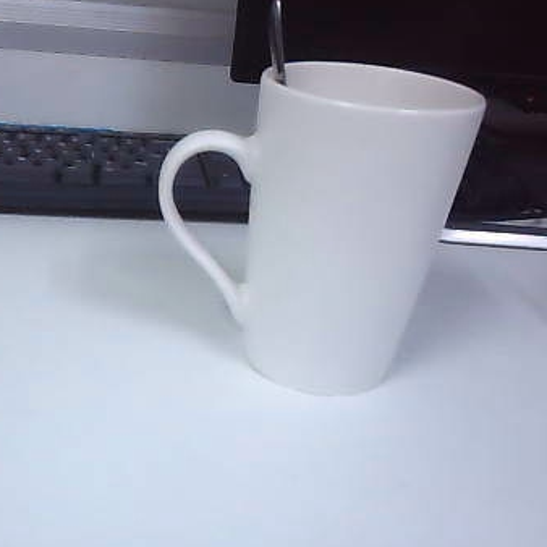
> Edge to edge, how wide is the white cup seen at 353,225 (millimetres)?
Probably around 112 mm.
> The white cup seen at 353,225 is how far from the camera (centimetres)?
27.6 cm or so.
